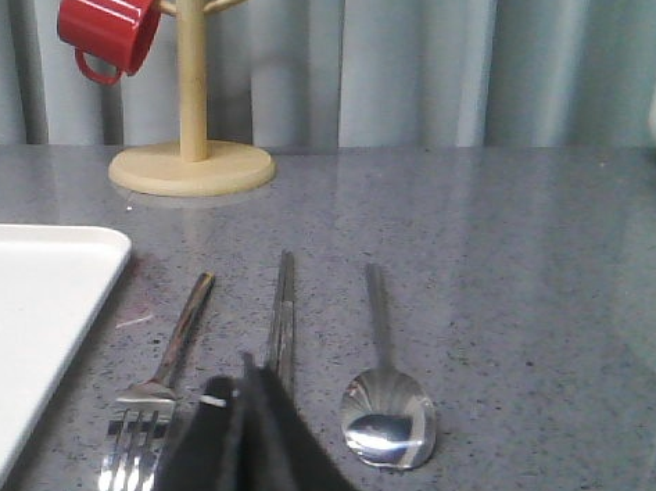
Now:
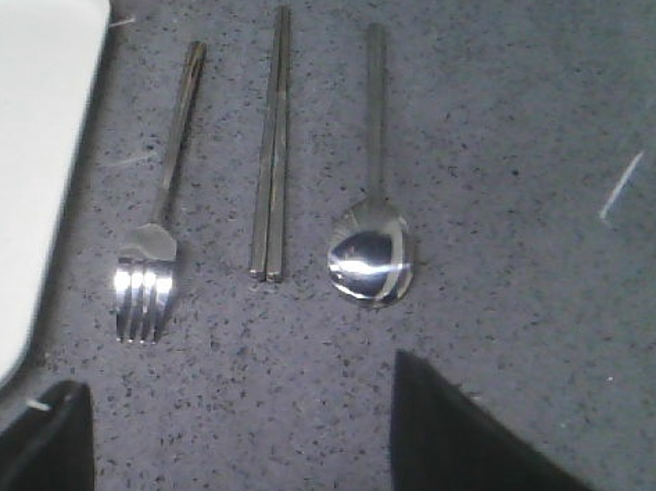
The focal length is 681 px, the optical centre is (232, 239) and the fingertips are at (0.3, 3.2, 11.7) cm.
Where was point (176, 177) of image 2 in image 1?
[180, 361]
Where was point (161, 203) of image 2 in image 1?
[163, 372]
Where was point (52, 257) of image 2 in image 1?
[39, 419]
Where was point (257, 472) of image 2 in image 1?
out of view
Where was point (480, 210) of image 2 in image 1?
[500, 391]
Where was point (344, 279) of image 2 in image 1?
[362, 443]
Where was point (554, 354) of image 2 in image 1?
out of view
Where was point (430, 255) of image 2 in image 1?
[453, 427]
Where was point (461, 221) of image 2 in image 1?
[481, 399]
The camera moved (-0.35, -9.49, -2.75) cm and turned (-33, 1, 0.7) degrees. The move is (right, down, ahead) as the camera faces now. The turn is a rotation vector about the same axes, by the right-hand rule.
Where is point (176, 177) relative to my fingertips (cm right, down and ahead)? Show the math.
In image 1: (180, 361)
Lens distortion: small
With the camera's turn undone = (180, 361) rotated by (33, -1, -0.7) degrees = (163, -47)
Parallax in y = -47 - 177 = -224 px
Pixels from centre = -47 - 239 = -286 px
Depth = (focal length · move down - pixels from centre · move ahead) / parallax = (681 · (-9.49) - (-286) · (-2.75)) / (-224) = (-6462.69 - 786.5) / (-224) = -7249.19 / (-224) = 32.4 cm
Right of the camera = (x - centre x) · depth / focal length = (176 - 232) · 32.4 / 681 = -2.7 cm
Down from the camera = (y - centre y) · depth / focal length = (177 - 239) · 32.4 / 681 = -2.9 cm
Offset = (right, down, depth) - fingertips = (-2.7, -2.9, 32.4) - (0.3, 3.2, 11.7) = (-3.0, -6.1, 20.7) cm
Is that point where the fingertips would close? no
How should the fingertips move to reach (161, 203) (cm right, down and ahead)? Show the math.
In image 1: (163, 372)
Lens distortion: small
With the camera's turn undone = (163, 372) rotated by (33, -1, -0.7) degrees = (145, -35)
Parallax in y = -35 - 203 = -238 px
Pixels from centre = -35 - 239 = -274 px
Depth = (focal length · move down - pixels from centre · move ahead) / parallax = (681 · (-9.49) - (-274) · (-2.75)) / (-238) = (-6462.69 - 753.5) / (-238) = -7216.19 / (-238) = 30.3 cm
Right of the camera = (x - centre x) · depth / focal length = (161 - 232) · 30.3 / 681 = -3.2 cm
Down from the camera = (y - centre y) · depth / focal length = (203 - 239) · 30.3 / 681 = -1.6 cm
Offset = (right, down, depth) - fingertips = (-3.2, -1.6, 30.3) - (0.3, 3.2, 11.7) = (-3.5, -4.8, 18.6) cm
Is that point where the fingertips would close? no
